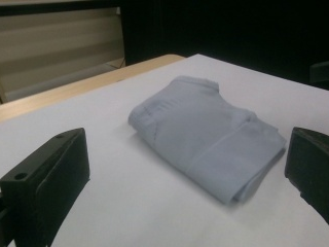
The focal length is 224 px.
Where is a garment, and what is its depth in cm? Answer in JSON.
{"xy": [205, 135], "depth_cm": 25.8}
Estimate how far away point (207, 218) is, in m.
0.21
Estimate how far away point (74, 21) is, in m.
1.42
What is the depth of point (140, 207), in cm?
22.2
